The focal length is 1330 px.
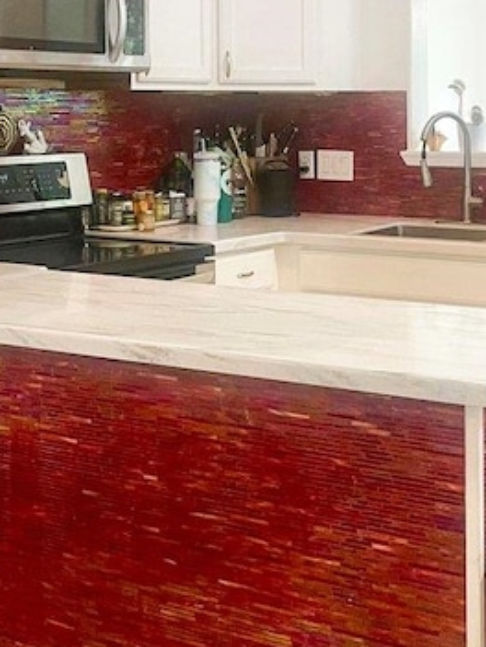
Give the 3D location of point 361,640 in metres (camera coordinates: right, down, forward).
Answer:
(0.21, 0.56, 2.31)

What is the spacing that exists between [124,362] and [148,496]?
264 millimetres

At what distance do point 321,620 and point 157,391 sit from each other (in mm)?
531

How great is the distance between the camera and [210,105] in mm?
5402

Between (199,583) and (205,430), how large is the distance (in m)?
0.30

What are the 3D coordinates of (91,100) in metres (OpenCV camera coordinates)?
(-0.54, -0.80, 4.82)

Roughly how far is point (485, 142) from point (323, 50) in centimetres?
188

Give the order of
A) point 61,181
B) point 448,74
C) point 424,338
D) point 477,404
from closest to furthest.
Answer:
point 477,404 → point 424,338 → point 61,181 → point 448,74

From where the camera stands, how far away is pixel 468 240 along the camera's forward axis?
4634 mm

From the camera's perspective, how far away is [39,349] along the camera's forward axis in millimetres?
2701

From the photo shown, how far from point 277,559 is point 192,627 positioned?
0.26 metres

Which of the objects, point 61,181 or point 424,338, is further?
point 61,181

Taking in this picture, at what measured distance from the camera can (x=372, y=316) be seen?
8.91 ft

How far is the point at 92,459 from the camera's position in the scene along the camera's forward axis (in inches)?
105

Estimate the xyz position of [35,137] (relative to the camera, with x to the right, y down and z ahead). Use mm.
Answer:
(-694, -625, 4523)

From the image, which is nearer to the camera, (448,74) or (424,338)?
(424,338)

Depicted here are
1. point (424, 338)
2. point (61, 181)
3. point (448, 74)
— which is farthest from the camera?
point (448, 74)

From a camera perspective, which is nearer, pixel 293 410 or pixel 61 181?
pixel 293 410

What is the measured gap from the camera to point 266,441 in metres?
2.39

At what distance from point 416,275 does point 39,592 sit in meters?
2.14

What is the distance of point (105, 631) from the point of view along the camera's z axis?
2680mm

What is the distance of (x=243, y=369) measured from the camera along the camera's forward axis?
2.34 meters

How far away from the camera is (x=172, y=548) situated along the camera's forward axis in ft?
8.38
